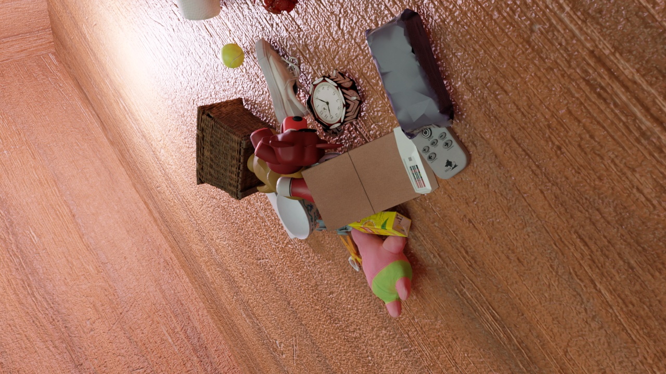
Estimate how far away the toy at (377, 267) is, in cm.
110.4
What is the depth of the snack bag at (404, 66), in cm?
80.9
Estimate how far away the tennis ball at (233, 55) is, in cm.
127.4
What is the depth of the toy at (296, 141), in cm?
102.7
